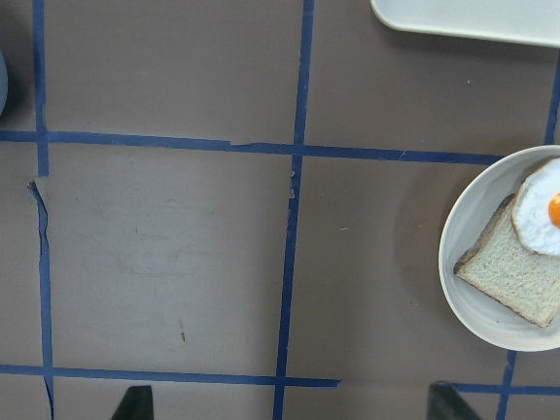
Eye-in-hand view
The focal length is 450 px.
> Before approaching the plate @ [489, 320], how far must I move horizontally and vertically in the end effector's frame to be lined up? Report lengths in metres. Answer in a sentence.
It's 0.226 m to the right and 0.062 m down in the gripper's frame.
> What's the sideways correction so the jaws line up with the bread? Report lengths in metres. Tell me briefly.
I'd say 0.245 m to the right.
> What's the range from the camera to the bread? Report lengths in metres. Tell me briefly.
That's 0.436 m.
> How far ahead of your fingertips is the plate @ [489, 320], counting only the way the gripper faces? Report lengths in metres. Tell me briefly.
0.292 m from the fingertips.
